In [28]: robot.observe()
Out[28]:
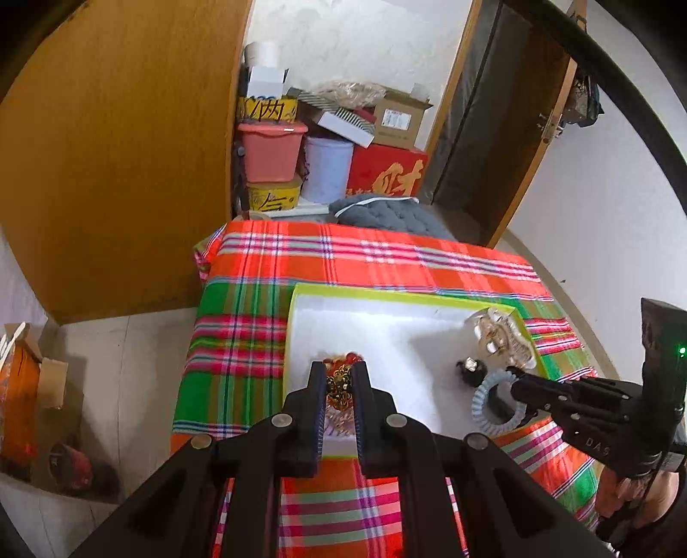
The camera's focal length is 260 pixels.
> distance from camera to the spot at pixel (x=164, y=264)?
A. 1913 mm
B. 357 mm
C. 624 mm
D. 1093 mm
C
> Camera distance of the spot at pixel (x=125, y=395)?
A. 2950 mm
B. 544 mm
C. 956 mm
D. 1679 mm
B
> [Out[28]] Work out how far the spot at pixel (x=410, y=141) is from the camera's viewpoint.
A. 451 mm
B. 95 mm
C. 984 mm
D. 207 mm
C
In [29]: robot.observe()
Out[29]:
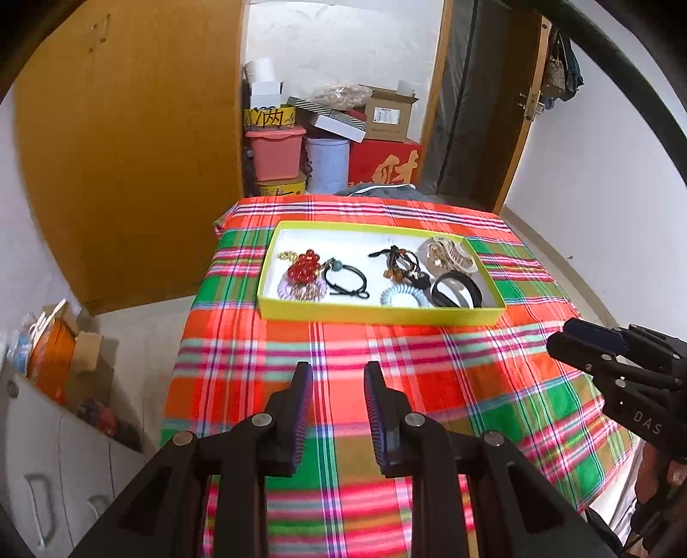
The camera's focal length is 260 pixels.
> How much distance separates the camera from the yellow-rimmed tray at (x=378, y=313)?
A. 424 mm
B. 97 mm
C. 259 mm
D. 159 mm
C
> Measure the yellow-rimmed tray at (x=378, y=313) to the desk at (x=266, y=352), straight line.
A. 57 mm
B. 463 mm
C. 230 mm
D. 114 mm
D
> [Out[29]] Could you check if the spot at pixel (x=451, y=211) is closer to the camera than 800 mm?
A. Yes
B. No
A
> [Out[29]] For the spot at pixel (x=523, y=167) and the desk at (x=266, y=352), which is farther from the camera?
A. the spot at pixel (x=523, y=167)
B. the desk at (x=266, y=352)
A
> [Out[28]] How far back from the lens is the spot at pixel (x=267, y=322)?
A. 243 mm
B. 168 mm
A
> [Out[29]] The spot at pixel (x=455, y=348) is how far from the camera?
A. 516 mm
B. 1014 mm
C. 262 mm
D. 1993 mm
C
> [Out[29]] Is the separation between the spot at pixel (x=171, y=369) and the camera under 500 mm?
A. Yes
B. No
B
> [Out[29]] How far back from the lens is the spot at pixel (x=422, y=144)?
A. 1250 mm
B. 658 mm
A
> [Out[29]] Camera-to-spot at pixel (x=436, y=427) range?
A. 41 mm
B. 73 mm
B
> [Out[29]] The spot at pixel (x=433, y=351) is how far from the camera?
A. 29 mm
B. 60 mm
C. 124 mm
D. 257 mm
D
